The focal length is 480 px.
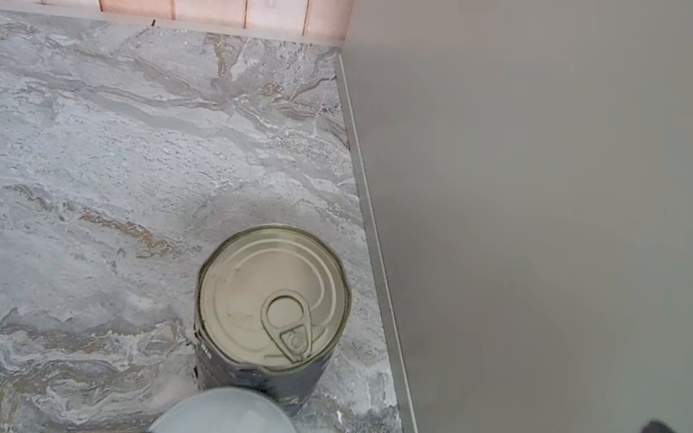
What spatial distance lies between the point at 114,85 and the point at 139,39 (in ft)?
0.199

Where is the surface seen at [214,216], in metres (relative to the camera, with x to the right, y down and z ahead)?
(-0.099, -0.001, 0.381)

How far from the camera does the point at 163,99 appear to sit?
16.88 inches

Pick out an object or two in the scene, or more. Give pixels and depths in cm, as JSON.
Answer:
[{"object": "dark tin", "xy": [272, 303], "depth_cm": 24.0}]

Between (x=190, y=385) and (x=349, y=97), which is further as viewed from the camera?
(x=349, y=97)

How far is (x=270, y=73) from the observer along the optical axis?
18.64 inches

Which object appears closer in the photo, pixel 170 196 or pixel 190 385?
pixel 190 385

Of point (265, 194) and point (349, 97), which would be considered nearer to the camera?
point (265, 194)

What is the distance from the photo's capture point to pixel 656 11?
0.421 feet

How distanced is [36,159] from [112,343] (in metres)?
0.150

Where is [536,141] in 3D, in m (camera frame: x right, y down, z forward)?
(0.078, -0.029, 0.185)

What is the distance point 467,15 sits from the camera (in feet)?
0.780

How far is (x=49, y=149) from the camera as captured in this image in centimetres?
38.2

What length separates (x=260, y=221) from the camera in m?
0.386

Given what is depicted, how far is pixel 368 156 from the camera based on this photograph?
39.5 cm

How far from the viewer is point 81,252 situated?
0.346 m
